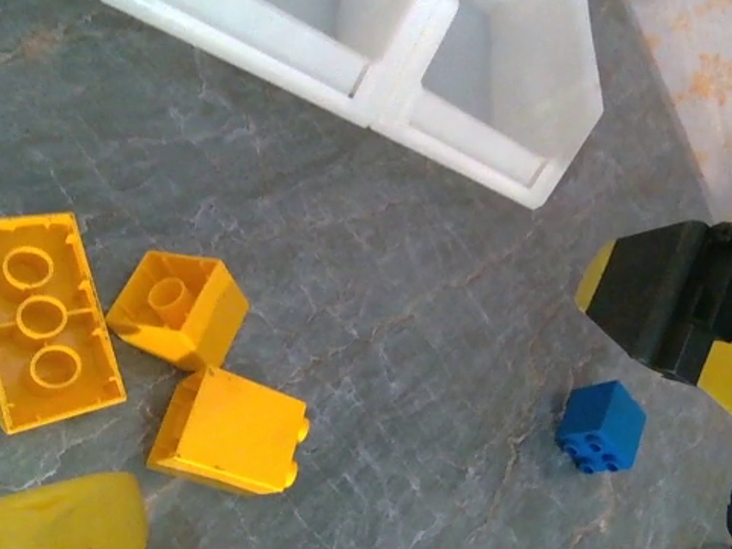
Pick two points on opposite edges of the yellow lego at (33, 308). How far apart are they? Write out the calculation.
Actual span ≈ 6.3 cm
Edges: (9, 217), (63, 417)
Apparent span = √((63 − 9)² + (417 − 217)²) = 207 px
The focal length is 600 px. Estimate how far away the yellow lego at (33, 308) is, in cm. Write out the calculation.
Distance from the camera = focal length × actual span / apparent span = 600 × 6.3 / 207 = 18.3 cm
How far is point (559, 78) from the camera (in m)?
0.350
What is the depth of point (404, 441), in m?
0.274
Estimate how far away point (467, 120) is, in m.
0.306
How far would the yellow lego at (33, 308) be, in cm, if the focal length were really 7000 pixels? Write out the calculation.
Distance from the camera = focal length × actual span / apparent span = 7000 × 6.3 / 207 = 213.0 cm
